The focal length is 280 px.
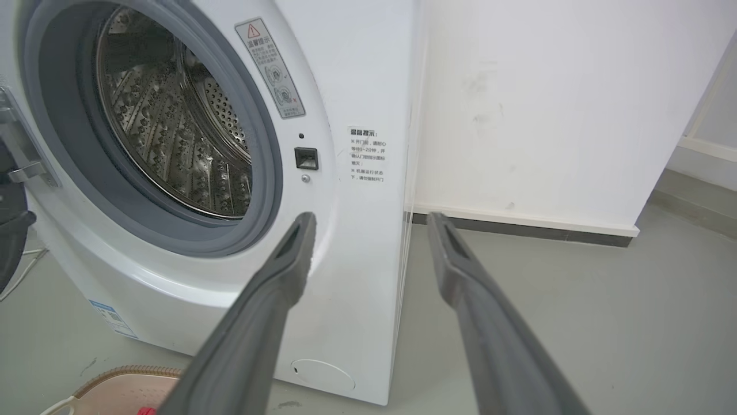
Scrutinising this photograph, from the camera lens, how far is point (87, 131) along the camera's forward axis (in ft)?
1.284

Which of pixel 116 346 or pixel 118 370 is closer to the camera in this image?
pixel 118 370

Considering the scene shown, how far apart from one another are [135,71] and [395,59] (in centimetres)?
55.0

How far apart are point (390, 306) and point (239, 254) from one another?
21.7 cm

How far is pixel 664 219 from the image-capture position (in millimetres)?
978

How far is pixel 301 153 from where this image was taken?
0.282 m

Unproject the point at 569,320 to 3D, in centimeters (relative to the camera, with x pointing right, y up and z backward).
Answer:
(49.1, -28.2, -66.6)

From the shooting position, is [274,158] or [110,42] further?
[110,42]

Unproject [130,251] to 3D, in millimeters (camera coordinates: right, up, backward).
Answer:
(-383, -76, -446)

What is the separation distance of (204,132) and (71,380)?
2.032 feet

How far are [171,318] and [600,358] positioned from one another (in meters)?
0.872

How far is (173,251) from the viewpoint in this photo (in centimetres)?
42.1

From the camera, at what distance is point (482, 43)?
681 mm

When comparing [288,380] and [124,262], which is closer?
[124,262]

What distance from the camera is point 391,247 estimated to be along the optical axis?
0.297 meters

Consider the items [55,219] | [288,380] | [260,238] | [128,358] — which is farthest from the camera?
[128,358]

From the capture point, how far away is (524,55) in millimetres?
670

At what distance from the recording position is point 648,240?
2.922 feet

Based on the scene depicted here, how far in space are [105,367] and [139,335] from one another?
0.336ft

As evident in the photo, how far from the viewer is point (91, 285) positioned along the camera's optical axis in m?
0.503

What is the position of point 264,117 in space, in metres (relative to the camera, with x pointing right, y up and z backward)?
(-0.098, 0.084, -0.271)

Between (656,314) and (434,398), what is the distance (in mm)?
618

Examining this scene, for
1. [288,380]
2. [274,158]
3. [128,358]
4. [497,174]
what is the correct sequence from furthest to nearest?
1. [497,174]
2. [128,358]
3. [288,380]
4. [274,158]
